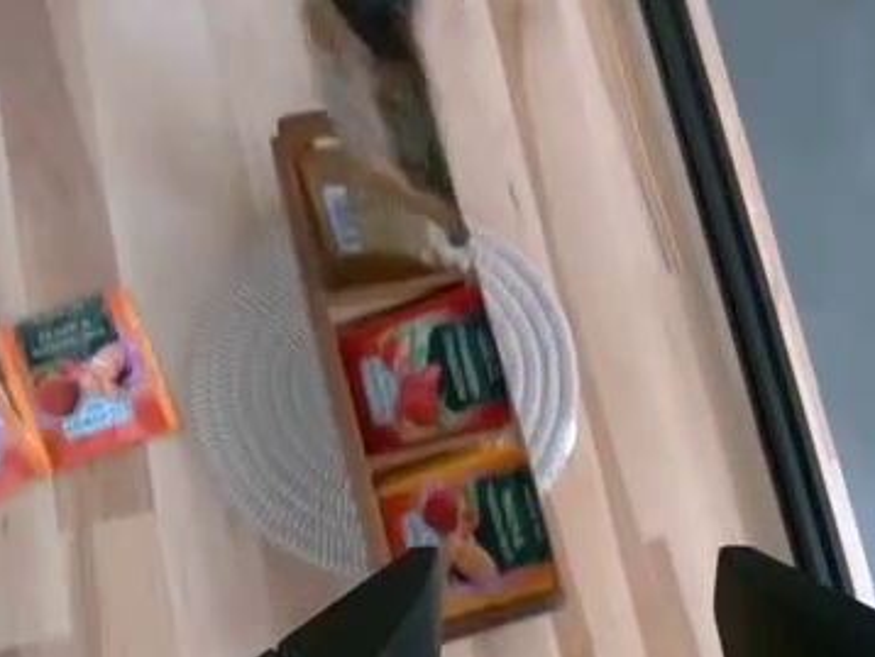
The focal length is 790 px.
fingers to the wooden tray at (338, 306) how far
I need it in metres. Just the number. 0.282
Where does the dark label at (72, 330) sit, left or right, with respect to the gripper? left
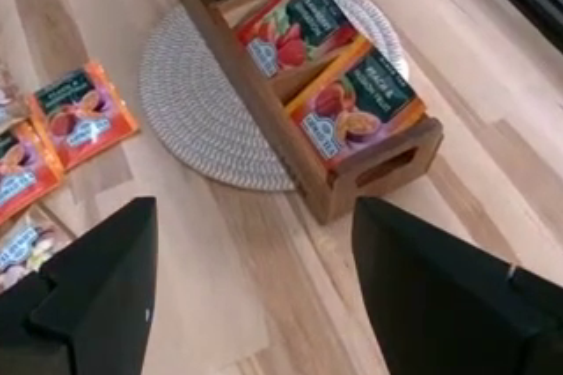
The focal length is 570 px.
fingers to the brown sachet at (34, 236) how far
I need it in metres. Just the number. 0.301
Where does the wooden tray at (389, 162) sit, left or right, with respect to the gripper? right
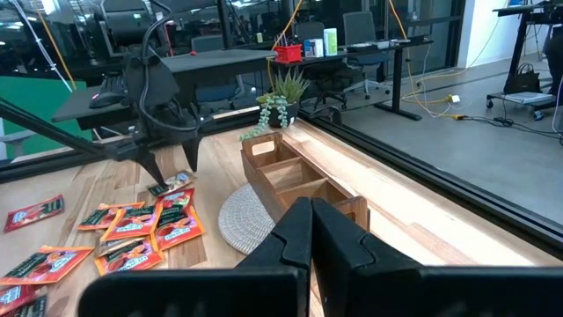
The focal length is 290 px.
fingers to the wooden tray at (286, 179) how far
I need it in metres. Just the number. 0.308
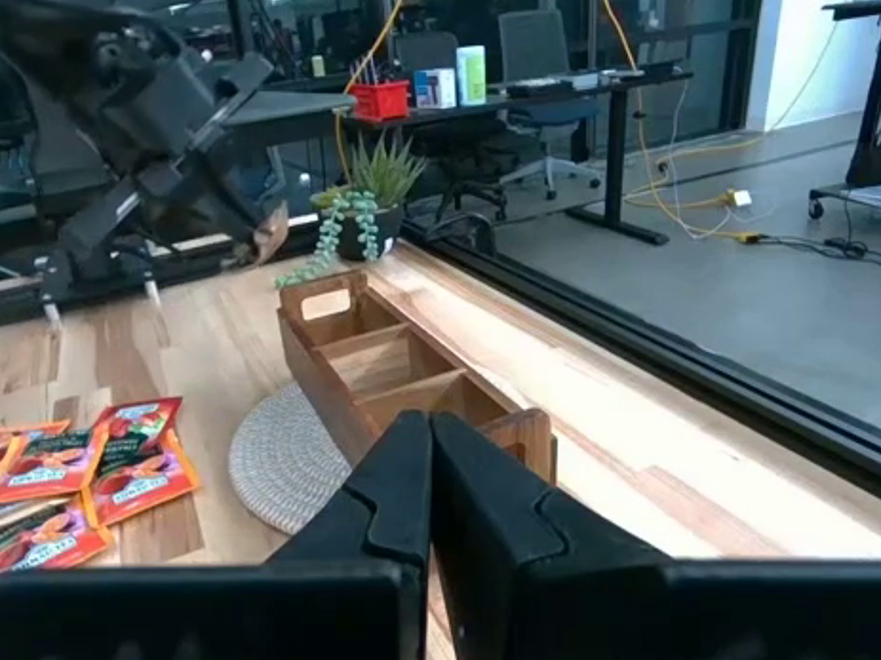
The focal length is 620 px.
fingers to the wooden tray at (375, 371) how far
I need it in metres. Just the number. 0.308
